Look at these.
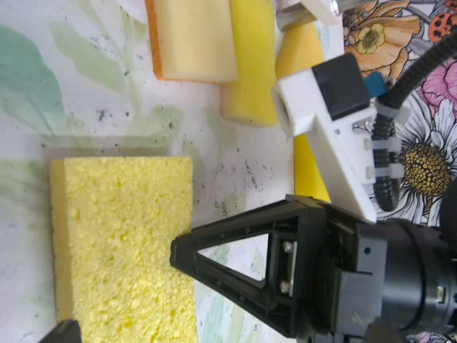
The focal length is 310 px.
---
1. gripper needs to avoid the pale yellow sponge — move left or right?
right
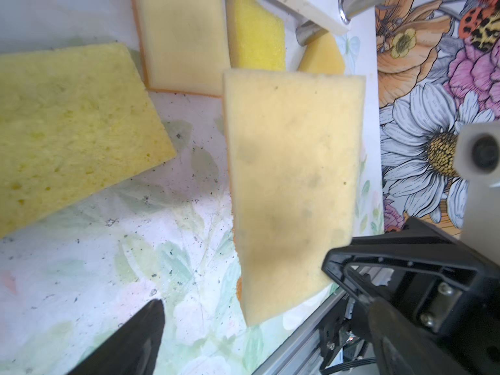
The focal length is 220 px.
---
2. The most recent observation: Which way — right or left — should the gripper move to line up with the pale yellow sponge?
left
